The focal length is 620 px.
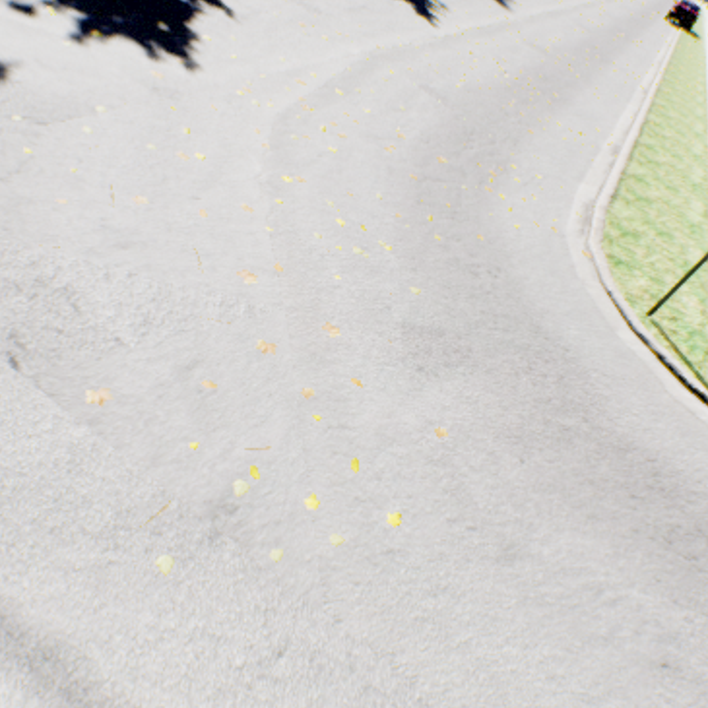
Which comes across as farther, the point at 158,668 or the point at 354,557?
the point at 354,557

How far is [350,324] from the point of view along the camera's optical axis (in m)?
5.05

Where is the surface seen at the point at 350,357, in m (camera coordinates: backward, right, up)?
(-4.78, -0.02, -0.02)

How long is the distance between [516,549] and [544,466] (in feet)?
2.91

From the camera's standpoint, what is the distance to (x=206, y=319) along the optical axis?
4.45 meters

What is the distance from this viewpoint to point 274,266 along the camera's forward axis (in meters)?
5.13

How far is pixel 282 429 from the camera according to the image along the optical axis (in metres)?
4.08

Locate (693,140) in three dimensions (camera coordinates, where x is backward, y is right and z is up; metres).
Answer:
(-15.72, 9.05, 5.70)

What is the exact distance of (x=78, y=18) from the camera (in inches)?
258

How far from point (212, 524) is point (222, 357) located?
47.6 inches

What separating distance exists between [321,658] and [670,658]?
2469 millimetres

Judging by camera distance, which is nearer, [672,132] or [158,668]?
[158,668]

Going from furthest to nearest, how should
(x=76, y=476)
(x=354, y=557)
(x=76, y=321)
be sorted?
(x=76, y=321) → (x=354, y=557) → (x=76, y=476)

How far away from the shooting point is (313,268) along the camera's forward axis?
534cm

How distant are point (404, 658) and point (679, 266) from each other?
304 inches

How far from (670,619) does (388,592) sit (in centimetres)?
219

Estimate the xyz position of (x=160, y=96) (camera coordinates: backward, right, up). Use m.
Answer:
(-6.20, -1.94, 2.61)

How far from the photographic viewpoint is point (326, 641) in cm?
330

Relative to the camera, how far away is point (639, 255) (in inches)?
336

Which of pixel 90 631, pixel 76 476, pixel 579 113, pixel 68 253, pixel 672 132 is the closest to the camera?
pixel 90 631

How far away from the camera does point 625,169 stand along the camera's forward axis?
11.1 m

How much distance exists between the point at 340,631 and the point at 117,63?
579 centimetres

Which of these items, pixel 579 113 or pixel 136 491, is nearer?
pixel 136 491
